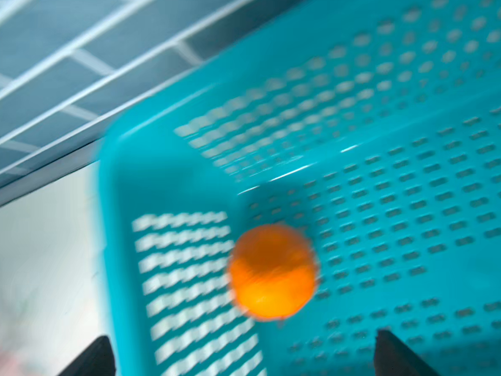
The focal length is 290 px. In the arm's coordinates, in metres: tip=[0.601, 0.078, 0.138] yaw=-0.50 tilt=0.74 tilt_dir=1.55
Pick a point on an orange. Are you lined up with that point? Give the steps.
Orange: pixel (273, 264)
Where the gripper would land if lowered straight down: (287, 301)
Gap right in the picture ≈ -0.007 m
Gap up in the picture ≈ 0.019 m
Picture right, in the arm's axes = (cos(yaw), sin(yaw)) = (cos(-0.50), sin(-0.50)) = (0.878, -0.479)
Picture up, in the arm's axes = (-sin(yaw), cos(yaw)) = (0.479, 0.878)
Move = gap right × picture right + gap up × picture up = -0.007 × (0.878, -0.479) + 0.019 × (0.479, 0.878) = (0.003, 0.020) m
New position = tip + move = (0.601, 0.078) + (0.003, 0.020) = (0.604, 0.098) m
Length of the move = √(0.003² + 0.020²) = 0.02022 m
Lined up (within 0.02 m)? 0.02022 ≥ 0.02, so no
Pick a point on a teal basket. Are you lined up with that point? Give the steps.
Teal basket: pixel (420, 123)
Where the gripper would land if lowered straight down: (287, 301)
Gap right in the picture ≈ 0.081 m
Gap up in the picture ≈ 0.106 m
Picture right, in the arm's axes = (cos(yaw), sin(yaw)) = (cos(-0.50), sin(-0.50)) = (0.878, -0.479)
Picture up, in the arm's axes = (-sin(yaw), cos(yaw)) = (0.479, 0.878)
Move = gap right × picture right + gap up × picture up = 0.081 × (0.878, -0.479) + 0.106 × (0.479, 0.878) = (0.122, 0.054) m
New position = tip + move = (0.601, 0.078) + (0.122, 0.054) = (0.723, 0.132) m
Length of the move = √(0.122² + 0.054²) = 0.133 m
Lined up (within 0.02 m)? 0.133 ≥ 0.02, so no
